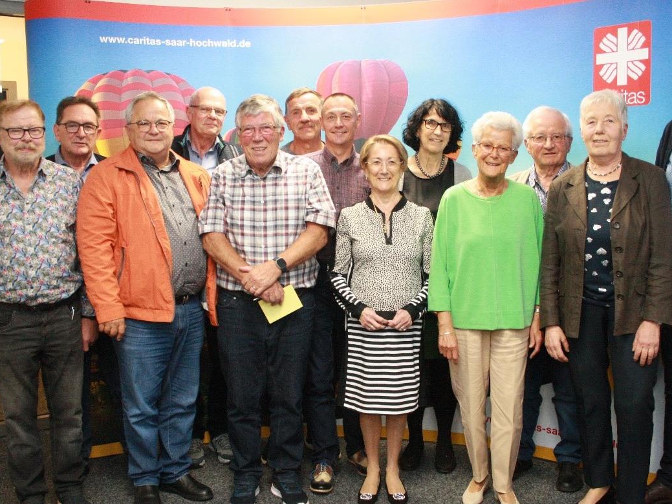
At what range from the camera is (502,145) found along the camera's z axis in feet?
8.24

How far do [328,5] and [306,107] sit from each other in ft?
4.55

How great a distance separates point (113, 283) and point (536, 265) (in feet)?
5.91

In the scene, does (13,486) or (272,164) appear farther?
(13,486)

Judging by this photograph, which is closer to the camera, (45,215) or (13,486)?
(45,215)

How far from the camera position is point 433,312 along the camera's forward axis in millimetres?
2956

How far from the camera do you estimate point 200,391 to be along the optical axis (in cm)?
347

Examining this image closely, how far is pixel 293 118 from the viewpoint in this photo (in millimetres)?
3254

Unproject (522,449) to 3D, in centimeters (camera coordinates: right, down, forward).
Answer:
(96, 102, 312)

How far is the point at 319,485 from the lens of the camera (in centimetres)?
292

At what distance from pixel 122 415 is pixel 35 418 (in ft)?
1.38

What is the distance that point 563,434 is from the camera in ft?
9.84

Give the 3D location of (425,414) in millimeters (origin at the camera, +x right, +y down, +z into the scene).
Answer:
(521, 940, 3516)

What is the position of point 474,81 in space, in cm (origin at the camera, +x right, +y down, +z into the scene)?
(74, -91, 324)

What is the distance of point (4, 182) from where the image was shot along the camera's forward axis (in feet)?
8.25

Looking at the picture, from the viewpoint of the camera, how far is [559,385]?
117 inches

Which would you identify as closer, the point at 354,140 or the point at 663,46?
the point at 663,46

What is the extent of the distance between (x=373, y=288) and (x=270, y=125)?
0.83 metres

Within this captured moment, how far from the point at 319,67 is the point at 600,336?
6.71 ft

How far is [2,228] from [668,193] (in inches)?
105

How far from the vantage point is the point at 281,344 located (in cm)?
271
